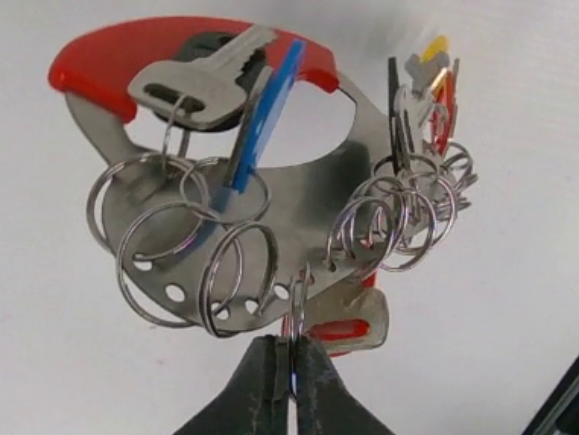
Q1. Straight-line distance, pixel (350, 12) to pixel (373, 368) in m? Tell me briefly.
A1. approx 0.241m

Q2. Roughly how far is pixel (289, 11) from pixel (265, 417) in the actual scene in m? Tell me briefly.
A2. roughly 0.256m

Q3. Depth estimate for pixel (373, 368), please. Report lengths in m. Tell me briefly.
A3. Roughly 0.447m.

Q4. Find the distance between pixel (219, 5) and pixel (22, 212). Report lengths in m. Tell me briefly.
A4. ~0.191m

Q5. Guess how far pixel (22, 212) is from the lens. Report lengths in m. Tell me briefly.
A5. I'd say 0.415m.

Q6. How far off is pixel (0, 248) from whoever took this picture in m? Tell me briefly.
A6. I'd say 0.436m.

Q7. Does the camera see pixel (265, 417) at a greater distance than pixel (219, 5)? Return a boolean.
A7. false

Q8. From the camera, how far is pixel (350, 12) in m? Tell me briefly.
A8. Depth: 0.312m.

